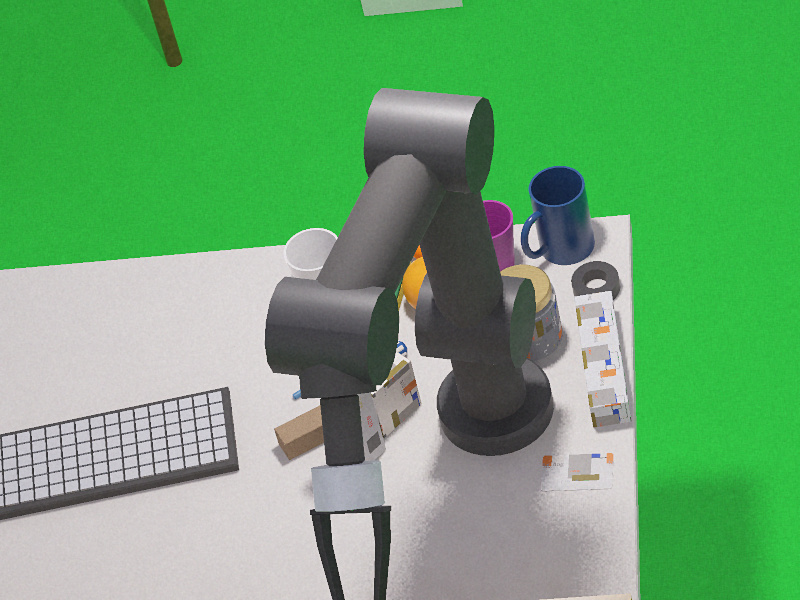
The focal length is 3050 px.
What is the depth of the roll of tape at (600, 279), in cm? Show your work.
Actual span ~ 6.0 cm
Endpoints: (572, 277), (619, 281)
Apparent span = sqrt((619 - 572)**2 + (281 - 277)**2) = 47 px
Distance from the camera = focal length * actual span / apparent span = 3050 * 6.0 / 47 = 389.4 cm
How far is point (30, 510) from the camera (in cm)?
375.9
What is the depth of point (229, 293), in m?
3.957
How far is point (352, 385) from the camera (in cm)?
328.4
